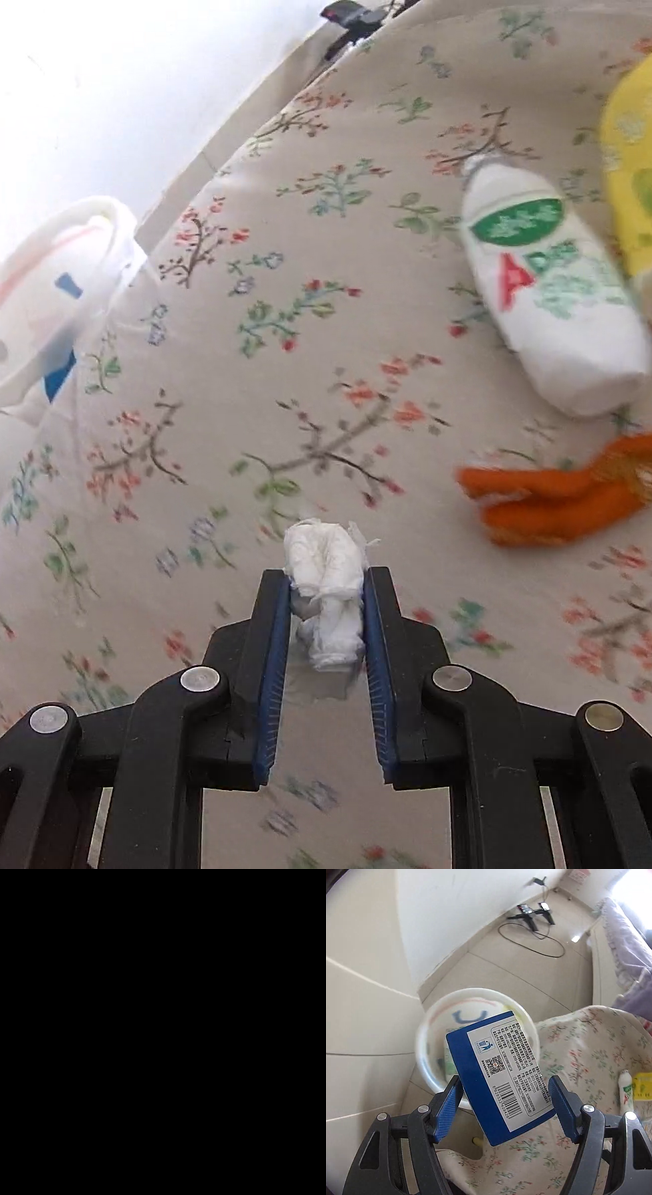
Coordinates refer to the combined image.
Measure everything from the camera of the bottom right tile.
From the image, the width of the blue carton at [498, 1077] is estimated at 6 centimetres.
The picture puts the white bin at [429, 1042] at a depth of 24 centimetres.
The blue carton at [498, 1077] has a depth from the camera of 11 centimetres.
